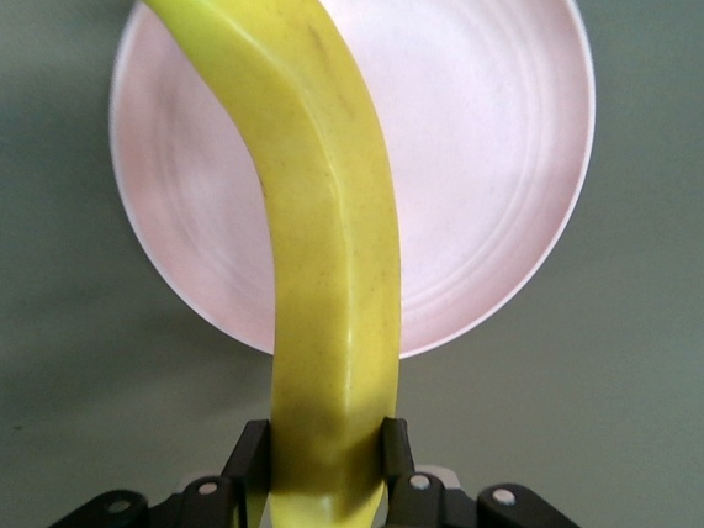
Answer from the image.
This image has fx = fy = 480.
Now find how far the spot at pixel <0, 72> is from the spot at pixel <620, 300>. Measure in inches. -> approximately 12.6 inches
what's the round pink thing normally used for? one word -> Serving
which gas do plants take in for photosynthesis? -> Carbon dioxide
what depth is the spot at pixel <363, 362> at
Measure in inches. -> approximately 5.3 inches
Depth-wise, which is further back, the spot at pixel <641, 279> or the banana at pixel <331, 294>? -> the spot at pixel <641, 279>
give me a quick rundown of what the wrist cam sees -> A yellow banana is held between two black gripper fingers. Behind it is a round pale pink plate on a plain grey-green surface.
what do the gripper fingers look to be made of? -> They look like black plastic with metal screws.
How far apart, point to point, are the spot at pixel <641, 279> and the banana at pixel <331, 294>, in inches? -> approximately 8.8 inches
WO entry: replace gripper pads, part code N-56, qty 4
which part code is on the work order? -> N-56
